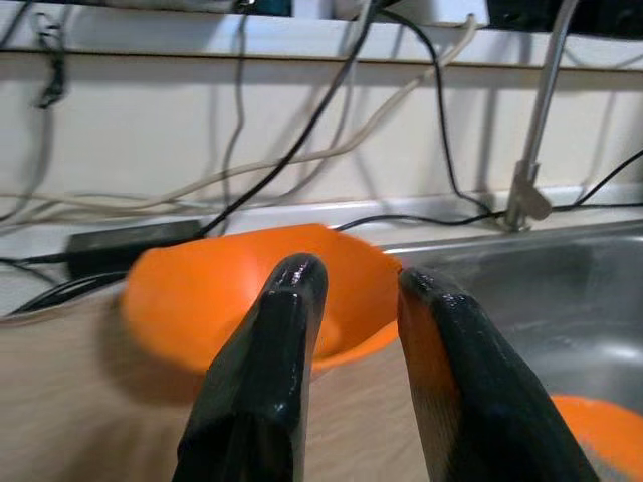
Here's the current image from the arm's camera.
Relative to the camera, the faucet stem at 531,131 sits at a depth of 479 mm.
Relative to the camera, the spot at 83,154 sits at a depth of 400 mm.
Relative to the camera, the spot at 403,220 sits at a depth of 521 mm.
Relative to the camera, the spot at 334,467 sits at a depth of 196 mm.
Relative to the camera, the spot at 39,201 sits at a depth of 398 mm.
